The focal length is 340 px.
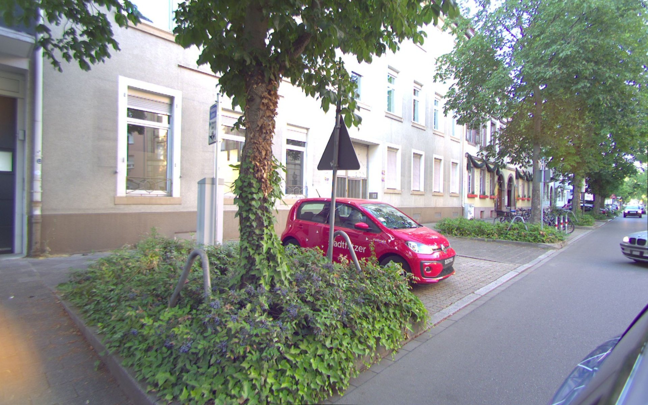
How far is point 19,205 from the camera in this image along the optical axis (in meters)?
6.75

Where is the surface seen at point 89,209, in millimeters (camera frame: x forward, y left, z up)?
(7204, 4937, -227)

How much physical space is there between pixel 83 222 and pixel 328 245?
17.0 ft

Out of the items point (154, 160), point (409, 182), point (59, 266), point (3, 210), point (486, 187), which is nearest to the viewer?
point (59, 266)

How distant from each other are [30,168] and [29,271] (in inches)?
84.8

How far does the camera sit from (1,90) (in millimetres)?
6518

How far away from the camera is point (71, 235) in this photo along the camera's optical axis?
22.7ft

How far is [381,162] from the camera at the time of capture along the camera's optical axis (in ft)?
49.9

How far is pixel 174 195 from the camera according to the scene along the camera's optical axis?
8491 millimetres

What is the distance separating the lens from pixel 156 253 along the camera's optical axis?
4847 millimetres

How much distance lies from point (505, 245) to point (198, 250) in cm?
993

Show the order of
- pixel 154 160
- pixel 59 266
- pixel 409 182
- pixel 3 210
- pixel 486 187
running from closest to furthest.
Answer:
pixel 59 266, pixel 3 210, pixel 154 160, pixel 409 182, pixel 486 187

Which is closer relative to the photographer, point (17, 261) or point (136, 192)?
point (17, 261)

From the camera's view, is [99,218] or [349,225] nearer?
[349,225]

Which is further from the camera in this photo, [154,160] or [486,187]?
[486,187]

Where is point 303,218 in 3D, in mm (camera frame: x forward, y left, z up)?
(6942, 327, -406)

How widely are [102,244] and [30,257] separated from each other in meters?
1.21

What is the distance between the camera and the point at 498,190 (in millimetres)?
27579

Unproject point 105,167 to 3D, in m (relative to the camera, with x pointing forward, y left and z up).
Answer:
(7.39, 4.73, 0.66)

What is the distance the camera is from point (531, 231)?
1171 cm

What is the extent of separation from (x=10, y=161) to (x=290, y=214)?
5729 mm

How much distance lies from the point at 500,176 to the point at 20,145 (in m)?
32.4

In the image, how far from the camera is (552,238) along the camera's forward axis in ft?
37.2
